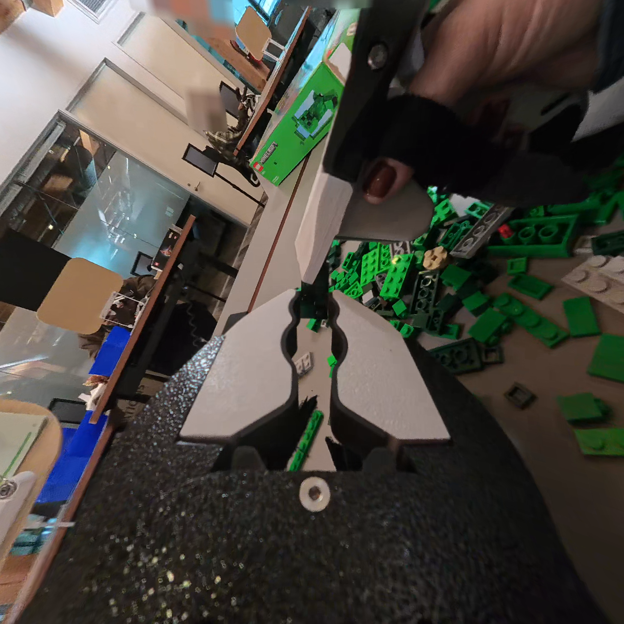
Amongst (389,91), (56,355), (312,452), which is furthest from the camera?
(56,355)

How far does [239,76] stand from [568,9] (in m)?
5.656

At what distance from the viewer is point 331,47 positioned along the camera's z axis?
38.6 cm

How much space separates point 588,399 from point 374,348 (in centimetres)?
7.6

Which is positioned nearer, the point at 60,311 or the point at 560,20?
the point at 560,20

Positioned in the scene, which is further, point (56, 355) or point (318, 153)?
point (56, 355)

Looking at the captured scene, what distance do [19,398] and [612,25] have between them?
414.8 cm

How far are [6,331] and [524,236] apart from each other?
4.085 meters

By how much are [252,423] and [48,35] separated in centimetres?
513.8

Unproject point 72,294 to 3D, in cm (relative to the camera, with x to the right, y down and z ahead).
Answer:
(-114.1, -8.1, 125.0)

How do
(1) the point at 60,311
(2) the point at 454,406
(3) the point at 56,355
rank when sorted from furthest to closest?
(3) the point at 56,355, (1) the point at 60,311, (2) the point at 454,406

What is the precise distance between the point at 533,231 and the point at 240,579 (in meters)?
0.163

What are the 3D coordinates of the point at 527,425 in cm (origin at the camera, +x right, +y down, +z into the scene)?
(8.7, 4.6, 10.6)

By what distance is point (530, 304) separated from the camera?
0.122 metres

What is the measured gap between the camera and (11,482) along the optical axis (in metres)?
0.224

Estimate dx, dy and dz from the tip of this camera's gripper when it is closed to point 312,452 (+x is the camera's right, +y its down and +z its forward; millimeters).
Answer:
(0, 113, 50)

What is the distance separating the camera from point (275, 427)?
0.069 m

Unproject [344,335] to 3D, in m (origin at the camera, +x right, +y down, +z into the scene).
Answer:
(0.012, 0.009, 0.096)

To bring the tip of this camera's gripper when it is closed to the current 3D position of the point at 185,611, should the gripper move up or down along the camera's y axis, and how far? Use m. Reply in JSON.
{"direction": "down", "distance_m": 0.051}

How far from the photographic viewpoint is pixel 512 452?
0.198ft

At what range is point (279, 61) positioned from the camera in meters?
2.170

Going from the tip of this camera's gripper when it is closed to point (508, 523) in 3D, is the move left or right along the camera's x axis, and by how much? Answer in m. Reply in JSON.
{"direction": "right", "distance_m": 0.037}

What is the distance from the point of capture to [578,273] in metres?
0.108

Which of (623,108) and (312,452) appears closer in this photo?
(623,108)

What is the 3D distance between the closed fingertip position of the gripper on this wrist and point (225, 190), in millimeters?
4489

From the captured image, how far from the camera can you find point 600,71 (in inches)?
3.81

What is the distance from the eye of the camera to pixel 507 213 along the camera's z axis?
0.133m
